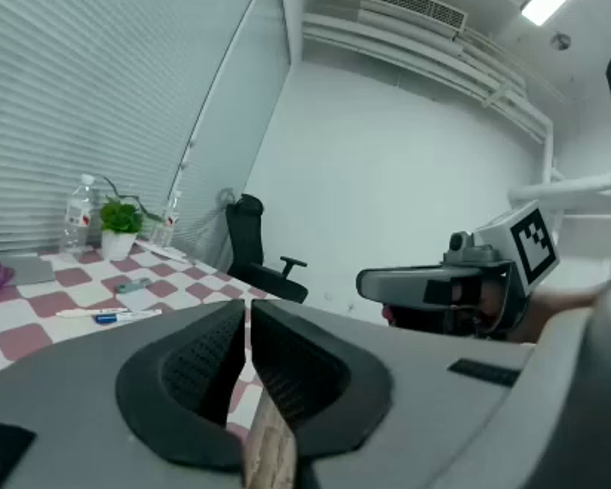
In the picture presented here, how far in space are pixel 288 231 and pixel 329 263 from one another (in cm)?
49.4

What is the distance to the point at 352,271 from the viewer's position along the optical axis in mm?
2235

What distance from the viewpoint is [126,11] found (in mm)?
239

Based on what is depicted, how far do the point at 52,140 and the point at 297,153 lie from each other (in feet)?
6.211

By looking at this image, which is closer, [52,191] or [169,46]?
[52,191]

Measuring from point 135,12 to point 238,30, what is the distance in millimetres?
640

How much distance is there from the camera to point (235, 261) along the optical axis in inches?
65.19

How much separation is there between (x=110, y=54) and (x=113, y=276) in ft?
1.945

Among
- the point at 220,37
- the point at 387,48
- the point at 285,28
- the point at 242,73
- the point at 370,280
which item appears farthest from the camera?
the point at 387,48

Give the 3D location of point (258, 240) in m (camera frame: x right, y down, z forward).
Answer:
(-0.417, -0.026, 2.013)

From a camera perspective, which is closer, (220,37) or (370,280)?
(370,280)

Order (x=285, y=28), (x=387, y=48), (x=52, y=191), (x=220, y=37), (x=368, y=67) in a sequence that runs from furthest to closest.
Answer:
(x=368, y=67) → (x=387, y=48) → (x=285, y=28) → (x=220, y=37) → (x=52, y=191)

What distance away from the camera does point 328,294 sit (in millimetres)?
2268

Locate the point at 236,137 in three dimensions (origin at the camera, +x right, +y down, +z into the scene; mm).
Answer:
(-435, -702, 1294)

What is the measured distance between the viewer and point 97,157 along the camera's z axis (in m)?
0.411

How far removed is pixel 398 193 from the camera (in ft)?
6.952

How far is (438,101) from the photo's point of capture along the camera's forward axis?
1.982 metres

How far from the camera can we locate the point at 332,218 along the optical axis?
2120mm

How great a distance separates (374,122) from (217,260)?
202.1cm

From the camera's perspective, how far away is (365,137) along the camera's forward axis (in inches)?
78.60

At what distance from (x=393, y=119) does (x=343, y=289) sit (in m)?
1.724

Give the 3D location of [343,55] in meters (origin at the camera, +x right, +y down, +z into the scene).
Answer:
(0.510, -1.897, 1.838)

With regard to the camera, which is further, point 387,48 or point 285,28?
point 387,48
